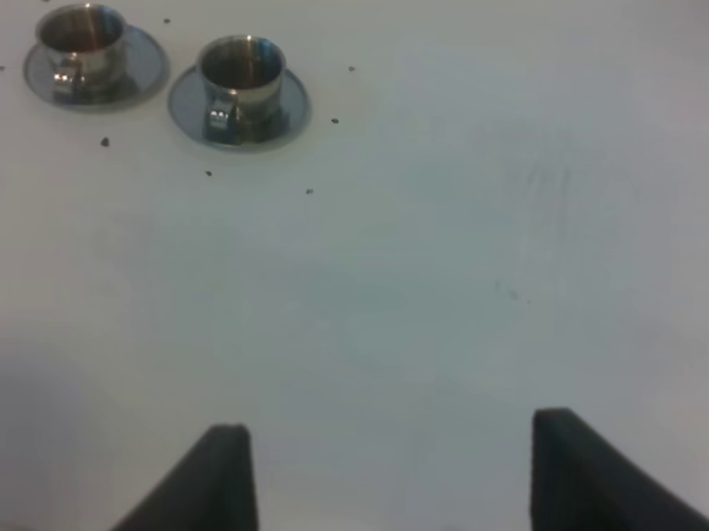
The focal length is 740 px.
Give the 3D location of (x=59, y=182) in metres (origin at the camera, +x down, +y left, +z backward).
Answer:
(-0.054, 0.193, -0.493)

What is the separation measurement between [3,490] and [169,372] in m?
0.096

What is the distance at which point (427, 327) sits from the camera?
443 mm

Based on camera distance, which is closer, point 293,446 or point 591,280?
point 293,446

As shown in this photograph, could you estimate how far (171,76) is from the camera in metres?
0.569

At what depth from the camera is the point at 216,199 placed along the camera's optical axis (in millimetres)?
495

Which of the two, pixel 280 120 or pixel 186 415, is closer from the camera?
pixel 186 415

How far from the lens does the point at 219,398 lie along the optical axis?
404 mm

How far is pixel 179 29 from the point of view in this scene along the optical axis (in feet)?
1.989

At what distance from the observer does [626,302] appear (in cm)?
46.7

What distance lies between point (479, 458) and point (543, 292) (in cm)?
12.4

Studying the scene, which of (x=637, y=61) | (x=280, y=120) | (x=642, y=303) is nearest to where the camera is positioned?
(x=642, y=303)

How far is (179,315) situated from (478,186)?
0.224m

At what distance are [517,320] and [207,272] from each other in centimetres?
19.1

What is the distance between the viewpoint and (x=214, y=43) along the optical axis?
1.749ft

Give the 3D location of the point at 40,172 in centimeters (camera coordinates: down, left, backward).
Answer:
(-6.1, 20.7, -49.7)

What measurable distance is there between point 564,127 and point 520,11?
0.153m

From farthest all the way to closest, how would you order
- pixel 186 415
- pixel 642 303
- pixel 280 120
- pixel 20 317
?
pixel 280 120
pixel 642 303
pixel 20 317
pixel 186 415

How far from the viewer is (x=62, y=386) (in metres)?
0.402

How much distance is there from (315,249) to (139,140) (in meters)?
0.155

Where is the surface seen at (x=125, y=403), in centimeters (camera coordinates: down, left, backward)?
(7.3, 12.1, -39.8)

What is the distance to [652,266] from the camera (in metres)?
0.487

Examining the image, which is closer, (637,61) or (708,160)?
(708,160)
